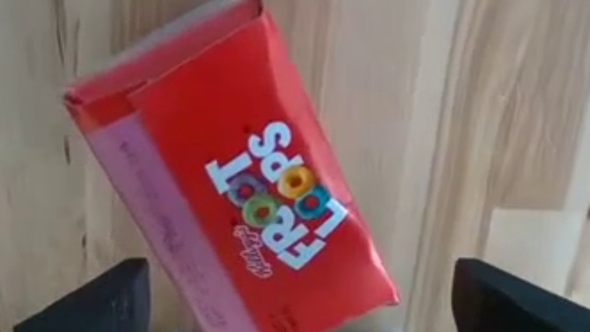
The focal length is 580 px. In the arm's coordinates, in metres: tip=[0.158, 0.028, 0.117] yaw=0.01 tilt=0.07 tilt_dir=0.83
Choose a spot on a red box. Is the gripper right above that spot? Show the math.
Red box: pixel (231, 185)
Spot straight below the gripper: (305, 264)
Error right in the image ≈ -0.015 m
Error up in the image ≈ 0.017 m
Image right, in the arm's axes = (cos(yaw), sin(yaw)) = (cos(0.01), sin(0.01)) = (1.000, 0.010)
Image up, in the arm's axes = (-sin(yaw), cos(yaw)) = (-0.010, 1.000)
Move = error right × image right + error up × image up = -0.015 × (1.000, 0.010) + 0.017 × (-0.010, 1.000) = (-0.015, 0.017) m
Target = tip + move = (0.158, 0.028) + (-0.015, 0.017) = (0.143, 0.045) m
Length of the move = √((-0.015)² + 0.017²) = 0.023 m
Lined up (within 0.02 m)? 0.023 ≥ 0.02, so no
